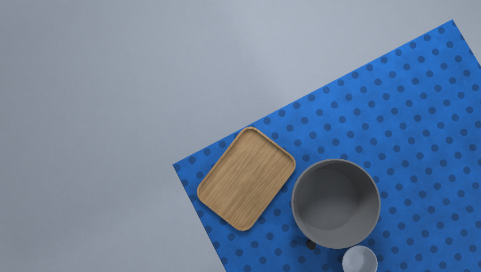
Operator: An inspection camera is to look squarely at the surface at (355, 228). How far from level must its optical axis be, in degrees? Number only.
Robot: 16
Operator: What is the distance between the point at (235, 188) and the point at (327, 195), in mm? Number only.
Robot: 264
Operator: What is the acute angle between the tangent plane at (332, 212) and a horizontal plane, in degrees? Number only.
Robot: 0
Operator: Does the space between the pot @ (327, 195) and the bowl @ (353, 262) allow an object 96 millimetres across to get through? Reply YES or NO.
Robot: NO
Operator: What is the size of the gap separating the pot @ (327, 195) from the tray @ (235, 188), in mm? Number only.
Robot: 28
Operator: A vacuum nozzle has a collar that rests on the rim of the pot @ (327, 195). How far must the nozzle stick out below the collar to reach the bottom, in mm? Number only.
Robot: 97
